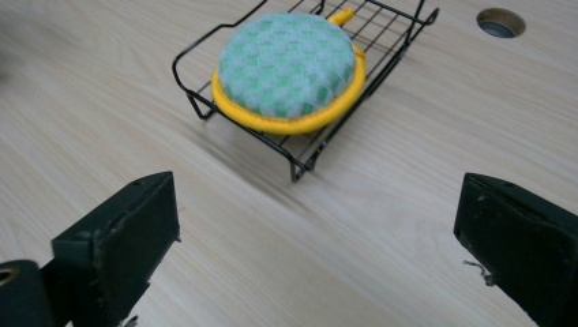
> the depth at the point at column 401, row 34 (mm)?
About 320 millimetres
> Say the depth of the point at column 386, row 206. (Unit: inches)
About 9.1 inches
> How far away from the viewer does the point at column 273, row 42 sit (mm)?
About 229 millimetres
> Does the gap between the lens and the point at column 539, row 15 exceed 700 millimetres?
Nope
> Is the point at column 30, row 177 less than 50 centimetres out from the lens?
Yep
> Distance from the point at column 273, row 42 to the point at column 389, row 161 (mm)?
About 135 millimetres
